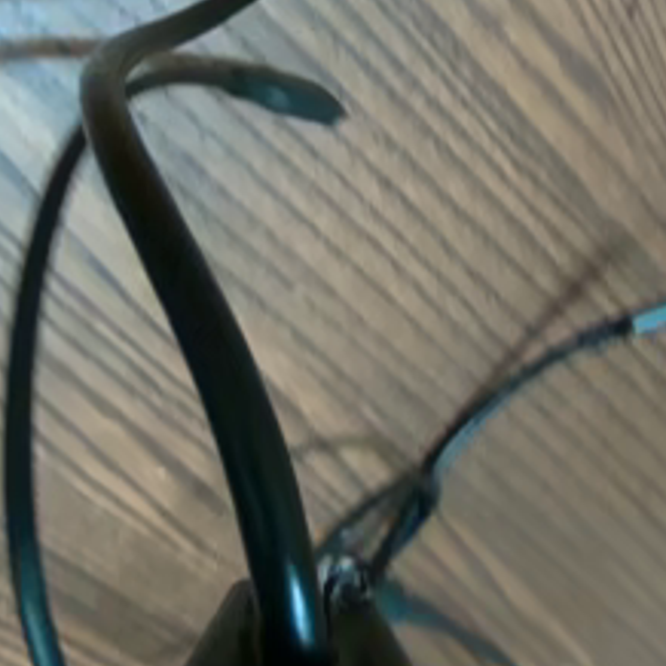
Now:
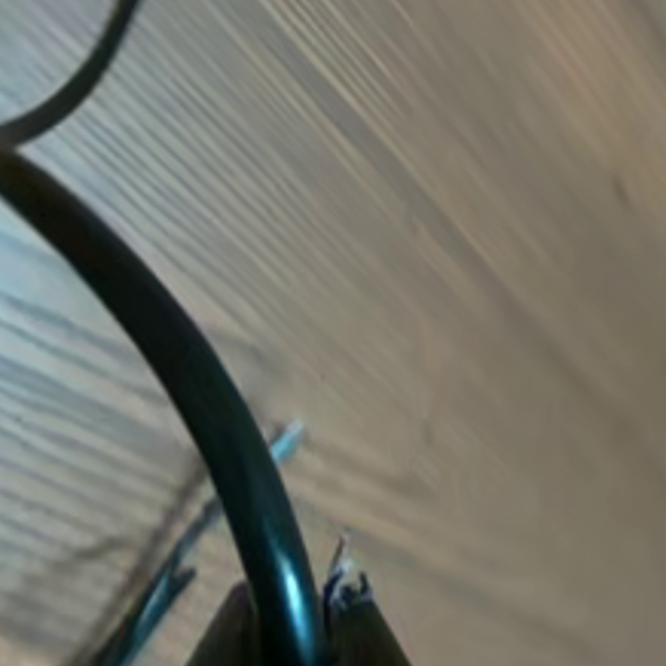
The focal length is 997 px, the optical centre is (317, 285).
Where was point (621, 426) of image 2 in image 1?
out of view
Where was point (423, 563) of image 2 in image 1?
[585, 193]
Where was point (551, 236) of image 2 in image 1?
out of view
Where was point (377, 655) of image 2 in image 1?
on the gripper
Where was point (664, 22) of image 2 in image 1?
out of view
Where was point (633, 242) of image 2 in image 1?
out of view
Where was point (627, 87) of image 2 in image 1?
out of view
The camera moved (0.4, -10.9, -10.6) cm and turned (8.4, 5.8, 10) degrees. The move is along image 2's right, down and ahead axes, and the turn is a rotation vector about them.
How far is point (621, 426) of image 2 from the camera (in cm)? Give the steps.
Match in image 1: out of view, so can't triangulate
Depth by eye: about 49.1 cm
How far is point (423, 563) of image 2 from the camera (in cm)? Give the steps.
Match in image 1: (585, 193)
Lens distortion: small
Without the rotation = (585, 193) rotated by (-8.4, -5.8, -10) degrees = (472, 304)
Parallax in y = 304 - 563 = -259 px
Pixels from centre = 304 - 285 = 19 px
Depth = (focal length * move down - pixels from centre * move ahead) / parallax = (997 * (-10.9) - 19 * (-10.6)) / (-259) = (-10867.3 - (-201.4)) / (-259) = -10665.9 / (-259) = 41.2 cm
